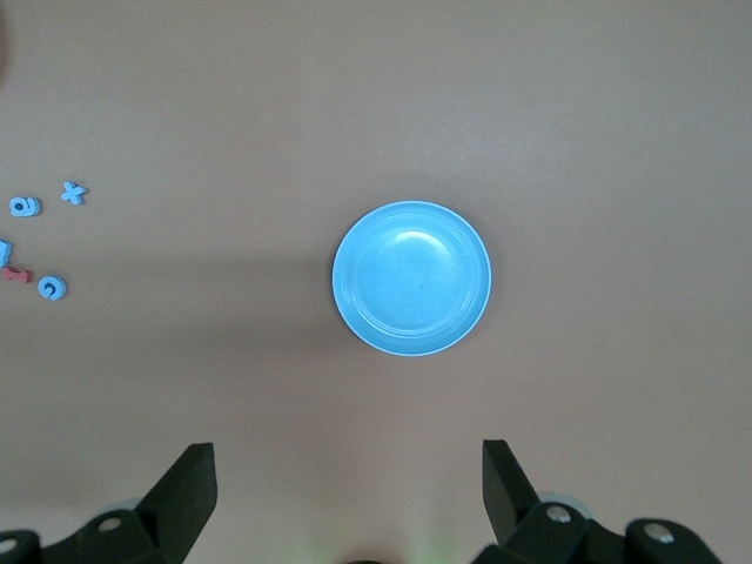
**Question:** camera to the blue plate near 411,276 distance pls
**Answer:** Roughly 58.7 centimeters.

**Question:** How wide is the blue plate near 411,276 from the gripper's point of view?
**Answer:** Roughly 19.7 centimeters.

